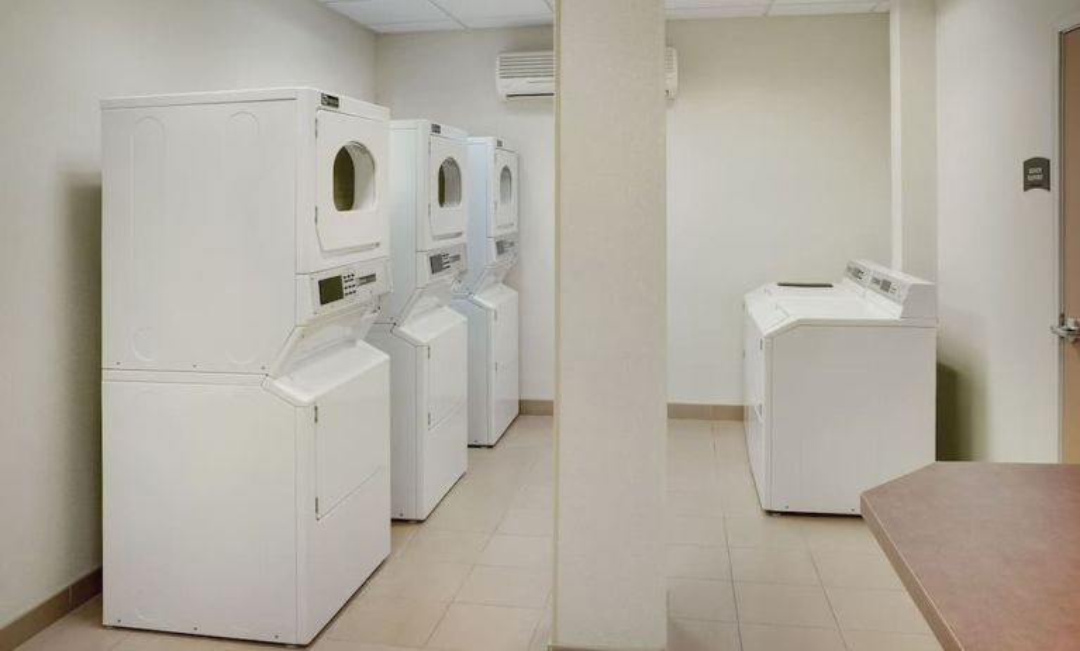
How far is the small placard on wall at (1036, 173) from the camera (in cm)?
363.3
